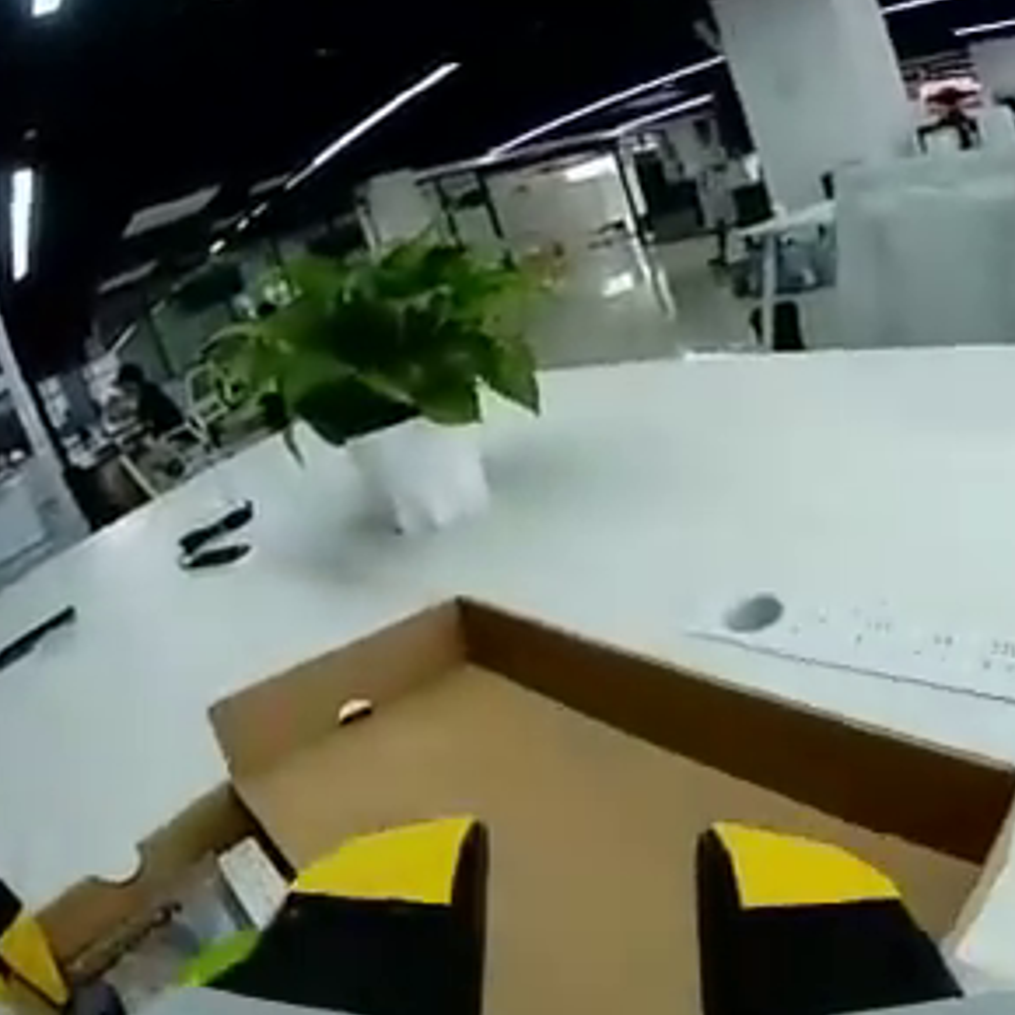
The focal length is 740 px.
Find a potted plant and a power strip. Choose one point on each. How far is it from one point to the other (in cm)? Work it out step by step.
Potted plant: pixel (379, 351), depth: about 72.0 cm
Power strip: pixel (845, 638), depth: about 42.1 cm
Offset in the image plane: about 42.6 cm
Depth offset = 72.0 - 42.1 = 29.9 cm
Distance = sqrt(offset in the image plane^2 + depth offset^2) = sqrt(42.6^2 + 29.9^2) = 52.0 cm
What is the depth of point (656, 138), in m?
4.94
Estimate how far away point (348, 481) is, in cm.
110.5
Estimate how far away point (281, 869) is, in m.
0.28
